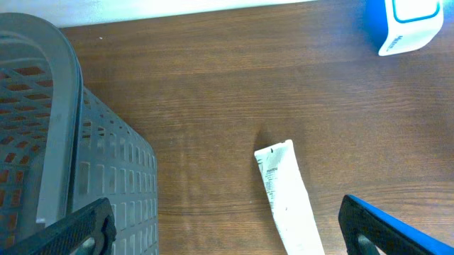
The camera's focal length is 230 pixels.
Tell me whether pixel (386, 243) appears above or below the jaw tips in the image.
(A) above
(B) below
(B) below

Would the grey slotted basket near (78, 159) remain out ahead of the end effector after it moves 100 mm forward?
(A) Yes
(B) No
(B) No

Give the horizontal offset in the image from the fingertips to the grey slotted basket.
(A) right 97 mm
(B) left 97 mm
(B) left 97 mm

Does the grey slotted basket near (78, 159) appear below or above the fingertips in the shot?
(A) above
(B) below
(A) above

